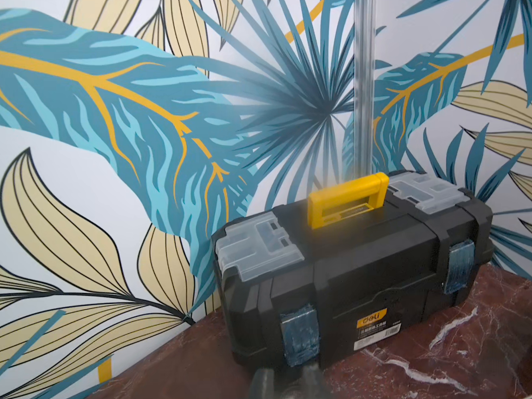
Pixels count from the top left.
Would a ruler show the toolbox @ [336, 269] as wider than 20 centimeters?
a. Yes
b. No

a. Yes

